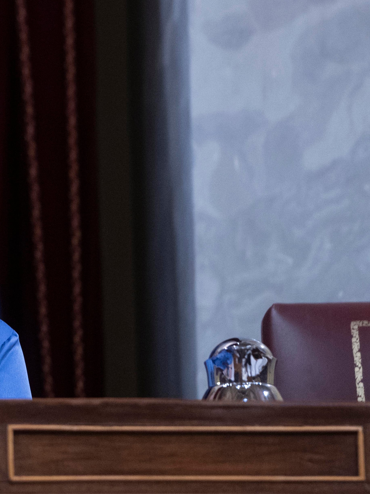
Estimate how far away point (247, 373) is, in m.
8.815
